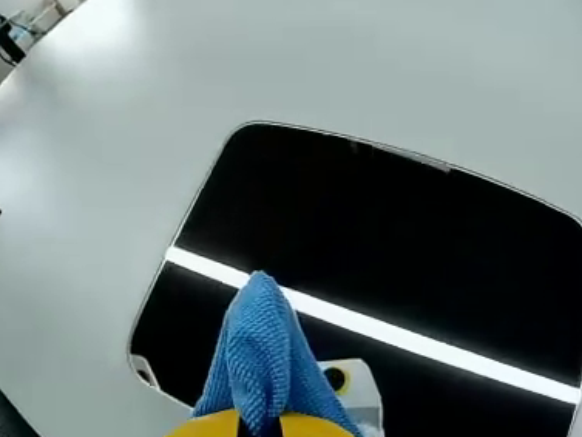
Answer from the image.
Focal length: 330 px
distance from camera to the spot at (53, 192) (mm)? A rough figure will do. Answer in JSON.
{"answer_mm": 205}

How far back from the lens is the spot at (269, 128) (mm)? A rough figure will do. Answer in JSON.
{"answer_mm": 193}

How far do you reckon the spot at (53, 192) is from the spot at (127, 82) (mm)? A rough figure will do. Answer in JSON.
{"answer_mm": 123}

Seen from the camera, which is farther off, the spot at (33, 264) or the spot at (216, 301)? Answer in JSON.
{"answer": "spot at (33, 264)"}

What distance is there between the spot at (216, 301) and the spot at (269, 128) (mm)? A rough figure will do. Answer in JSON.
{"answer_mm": 108}

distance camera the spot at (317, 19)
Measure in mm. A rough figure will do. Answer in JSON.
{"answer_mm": 262}

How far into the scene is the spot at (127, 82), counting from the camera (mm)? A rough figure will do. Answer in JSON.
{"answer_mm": 256}

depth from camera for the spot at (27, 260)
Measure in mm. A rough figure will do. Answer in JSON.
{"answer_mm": 178}

